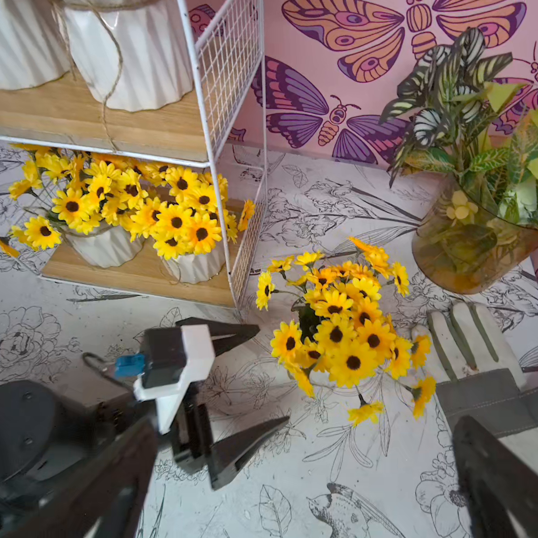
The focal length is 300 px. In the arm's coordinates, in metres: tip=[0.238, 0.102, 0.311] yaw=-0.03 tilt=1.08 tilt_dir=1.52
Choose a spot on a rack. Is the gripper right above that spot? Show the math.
Rack: pixel (50, 114)
Where the gripper would land: (296, 477)
Offset right in the picture ~ -0.213 m
Offset up in the picture ~ 0.223 m
Picture right, in the arm's axes = (cos(yaw), sin(yaw)) = (cos(-0.03), sin(-0.03)) = (1.000, -0.030)
Picture up, in the arm's axes = (-sin(yaw), cos(yaw)) = (0.030, 1.000)
Move = offset right * picture right + offset up * picture up = -0.213 * (1.000, -0.030) + 0.223 * (0.030, 1.000) = (-0.206, 0.229) m
Target = tip + move = (0.238, 0.102) + (-0.206, 0.229) = (0.032, 0.331) m
Length of the move = sqrt((-0.206)**2 + 0.229**2) = 0.308 m
Lined up (within 0.02 m)? 0.308 >= 0.02, so no
